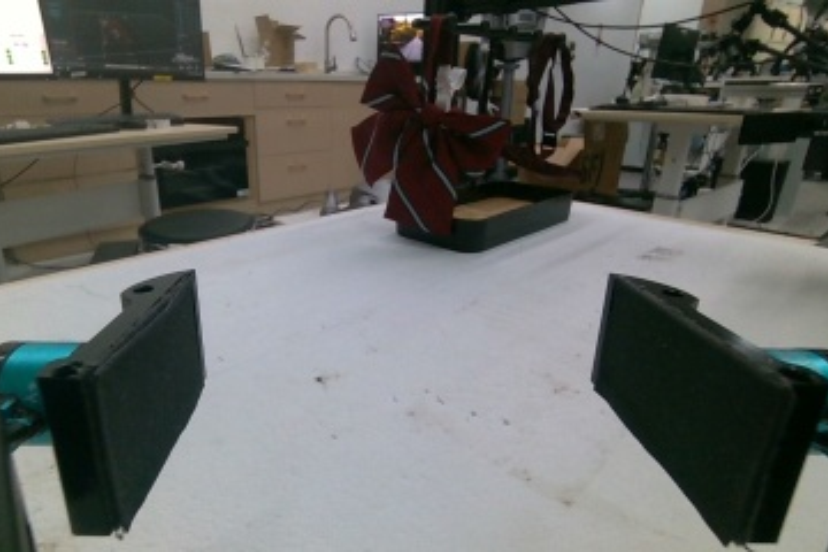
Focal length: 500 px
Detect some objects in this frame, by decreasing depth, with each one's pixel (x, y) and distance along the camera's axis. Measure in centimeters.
1. wooden drawer cabinet: [286, 175], 305.8 cm
2. wooden drawer cabinet: [300, 129], 303.0 cm
3. cardboard box: [279, 40], 301.2 cm
4. wooden drawer cabinet: [267, 95], 283.7 cm
5. wooden drawer cabinet: [189, 100], 255.7 cm
6. cardboard box: [599, 155], 224.2 cm
7. white desk: [721, 203], 223.7 cm
8. computer monitor: [155, 40], 175.2 cm
9. black keyboard: [136, 120], 165.8 cm
10. black stool: [189, 226], 136.1 cm
11. black tray: [546, 208], 50.0 cm
12. dark red bow tie: [426, 150], 42.2 cm

